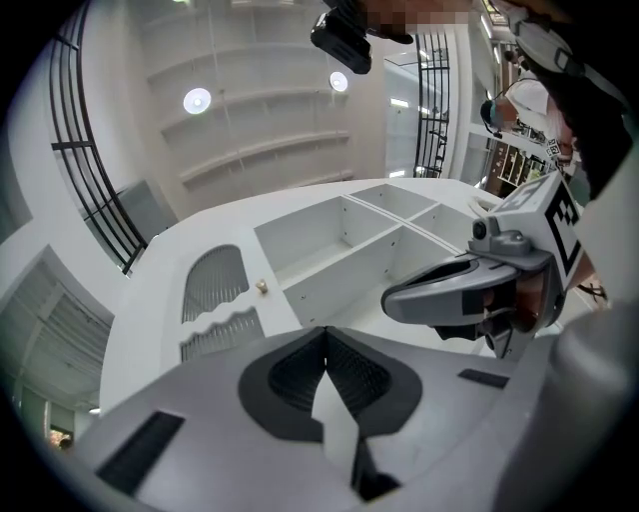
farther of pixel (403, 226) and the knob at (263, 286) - Pixel (403, 226).
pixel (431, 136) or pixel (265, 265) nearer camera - Pixel (265, 265).
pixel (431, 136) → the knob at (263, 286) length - 5.00 metres.
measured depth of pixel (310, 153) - 3.91 metres.
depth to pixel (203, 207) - 3.22 metres.
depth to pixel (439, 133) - 2.68 metres.
